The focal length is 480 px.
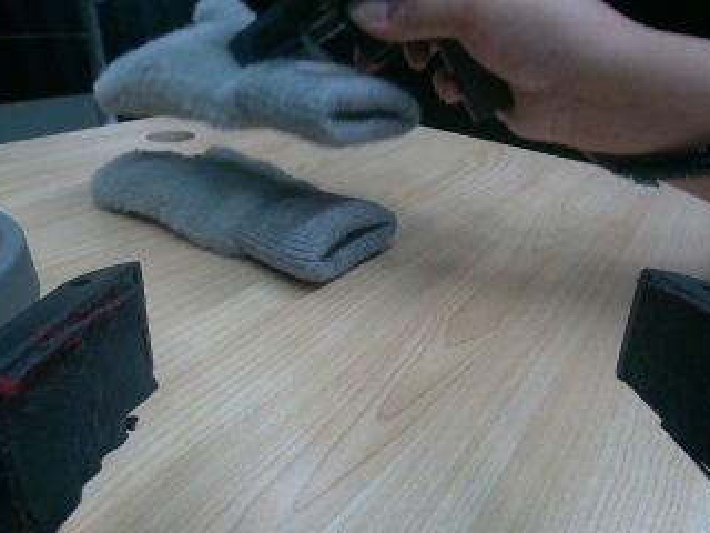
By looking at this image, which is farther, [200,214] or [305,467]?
[200,214]

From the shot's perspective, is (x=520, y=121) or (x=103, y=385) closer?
(x=103, y=385)

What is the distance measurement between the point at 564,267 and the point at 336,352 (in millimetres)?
173

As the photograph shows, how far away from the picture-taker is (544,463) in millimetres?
178

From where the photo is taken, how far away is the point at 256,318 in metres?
0.243

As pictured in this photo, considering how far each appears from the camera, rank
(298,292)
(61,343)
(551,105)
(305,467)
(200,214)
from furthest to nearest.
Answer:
(200,214) > (298,292) > (551,105) > (305,467) > (61,343)

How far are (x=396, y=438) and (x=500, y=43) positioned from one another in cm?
17.7

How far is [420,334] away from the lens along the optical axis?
24.2 cm

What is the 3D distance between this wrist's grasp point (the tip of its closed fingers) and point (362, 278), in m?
0.172

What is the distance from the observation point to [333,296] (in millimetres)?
266

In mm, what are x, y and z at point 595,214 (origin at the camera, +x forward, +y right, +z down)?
(399, 197, -43)

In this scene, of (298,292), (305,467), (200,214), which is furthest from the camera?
(200,214)

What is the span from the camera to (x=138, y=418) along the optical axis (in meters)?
0.181

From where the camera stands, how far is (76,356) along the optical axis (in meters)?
0.067

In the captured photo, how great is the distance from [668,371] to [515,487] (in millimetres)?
105

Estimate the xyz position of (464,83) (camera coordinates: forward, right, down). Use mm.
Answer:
(244, 55, -92)

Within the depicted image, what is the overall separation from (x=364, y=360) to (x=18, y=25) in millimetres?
1817

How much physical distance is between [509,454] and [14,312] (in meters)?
0.164

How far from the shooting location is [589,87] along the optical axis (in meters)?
0.222

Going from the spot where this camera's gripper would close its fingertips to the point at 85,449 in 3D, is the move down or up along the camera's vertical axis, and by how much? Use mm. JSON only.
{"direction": "down", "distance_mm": 19}

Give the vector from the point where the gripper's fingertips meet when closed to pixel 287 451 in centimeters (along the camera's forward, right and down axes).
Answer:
(6.1, -3.1, 6.0)

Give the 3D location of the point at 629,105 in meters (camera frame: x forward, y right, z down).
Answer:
(0.224, 0.126, -0.074)

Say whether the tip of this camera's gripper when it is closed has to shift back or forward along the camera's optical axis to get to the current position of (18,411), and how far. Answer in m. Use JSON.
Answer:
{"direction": "back", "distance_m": 0.058}

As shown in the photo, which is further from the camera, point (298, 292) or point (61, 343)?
point (298, 292)

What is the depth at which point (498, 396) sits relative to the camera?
0.680 feet

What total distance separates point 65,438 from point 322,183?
365 mm

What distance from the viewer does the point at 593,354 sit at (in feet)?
0.778
